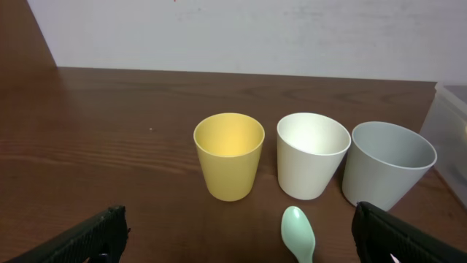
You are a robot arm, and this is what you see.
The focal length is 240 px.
**How far is the teal spoon from where the fingertips are, in cm? A rough figure will do.**
roughly 17 cm

**Advance the TCP 30 cm along its approach direction: would it remain short of the yellow cup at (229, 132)? Return a boolean.**
false

